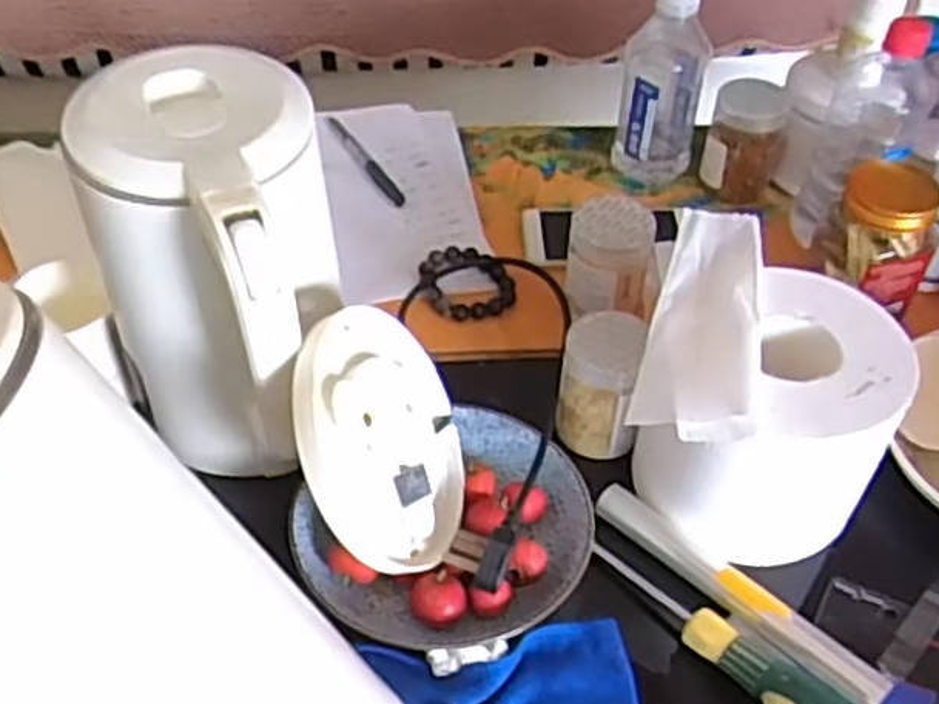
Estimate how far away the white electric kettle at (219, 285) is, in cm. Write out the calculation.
Edges: (175, 46), (241, 476)
Real size ≈ 25.9 cm
Size in pixels = sqrt((241 - 175)^2 + (476 - 46)^2) = 435 px
Focal length ≈ 990 px
Distance = focal length * real size / size in pixels = 990 * 25.9 / 435 = 58.9 cm
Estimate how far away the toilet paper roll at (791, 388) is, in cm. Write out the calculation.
Edges: (829, 277), (696, 546)
Real size ≈ 18.8 cm
Size in pixels = sqrt((829 - 696)^2 + (546 - 277)^2) = 300 px
Distance = focal length * real size / size in pixels = 990 * 18.8 / 300 = 62.0 cm
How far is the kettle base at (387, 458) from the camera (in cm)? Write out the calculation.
Edges: (343, 307), (411, 575)
Real size ≈ 15.6 cm
Size in pixels = sqrt((411 - 343)^2 + (575 - 307)^2) = 276 px
Distance = focal length * real size / size in pixels = 990 * 15.6 / 276 = 56.0 cm
